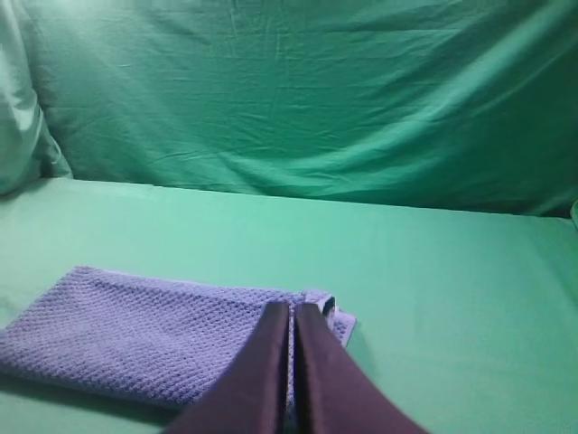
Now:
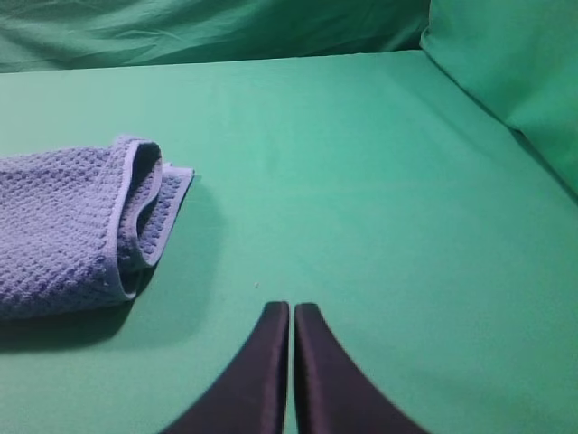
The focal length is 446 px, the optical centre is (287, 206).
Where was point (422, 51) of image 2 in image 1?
[570, 221]
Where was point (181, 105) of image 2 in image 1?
[348, 247]
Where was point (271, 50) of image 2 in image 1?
[427, 199]
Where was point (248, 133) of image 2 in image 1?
[401, 287]
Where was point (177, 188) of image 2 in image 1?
[343, 333]
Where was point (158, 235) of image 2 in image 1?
hidden
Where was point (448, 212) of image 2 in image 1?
[565, 409]
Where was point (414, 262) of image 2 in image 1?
out of view
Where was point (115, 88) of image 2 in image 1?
[300, 221]
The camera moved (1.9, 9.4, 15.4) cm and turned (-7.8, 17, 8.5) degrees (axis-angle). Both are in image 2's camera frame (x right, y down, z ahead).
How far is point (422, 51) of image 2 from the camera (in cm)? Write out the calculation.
Same point in image 1: (570, 221)
Lens distortion: small
With the camera's turn undone = (570, 221) rotated by (7.8, -17, -8.5) degrees = (407, 134)
Shift in y = 134 − 51 = 83 px
Pixels from centre = 134 − 206 = -72 px
Depth = (focal length × move down − pixels from centre × move ahead) ÷ shift = (446 × 9.4 − (-72) × 15.4) ÷ 83 = (4192.4 − (-1108.8)) ÷ 83 = 5301.2 ÷ 83 = 63.9 cm
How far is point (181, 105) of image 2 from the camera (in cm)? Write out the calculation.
Same point in image 1: (348, 247)
Lens distortion: small
With the camera's turn undone = (348, 247) rotated by (7.8, -17, -8.5) degrees = (216, 186)
Shift in y = 186 − 105 = 81 px
Pixels from centre = 186 − 206 = -20 px
Depth = (focal length × move down − pixels from centre × move ahead) ÷ shift = (446 × 9.4 − (-20) × 15.4) ÷ 81 = (4192.4 − (-308)) ÷ 81 = 4500.4 ÷ 81 = 55.6 cm
